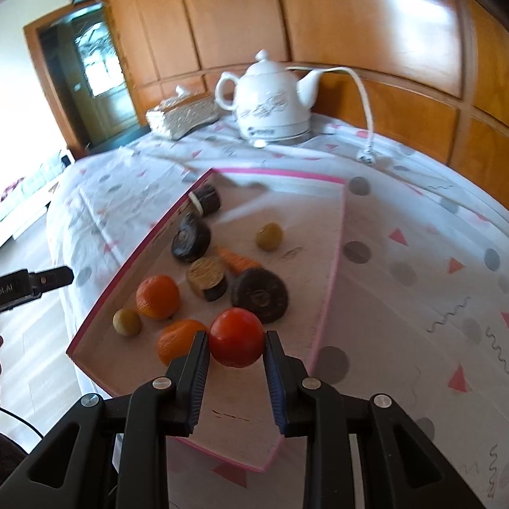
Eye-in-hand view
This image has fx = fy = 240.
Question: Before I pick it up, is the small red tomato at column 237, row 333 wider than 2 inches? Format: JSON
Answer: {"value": false}

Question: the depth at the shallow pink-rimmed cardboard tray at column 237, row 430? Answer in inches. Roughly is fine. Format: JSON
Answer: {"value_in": 6}

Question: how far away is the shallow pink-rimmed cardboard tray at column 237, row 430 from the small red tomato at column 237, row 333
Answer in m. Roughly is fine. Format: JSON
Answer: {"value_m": 0.09}

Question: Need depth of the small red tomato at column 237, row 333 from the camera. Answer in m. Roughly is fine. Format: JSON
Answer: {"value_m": 0.11}

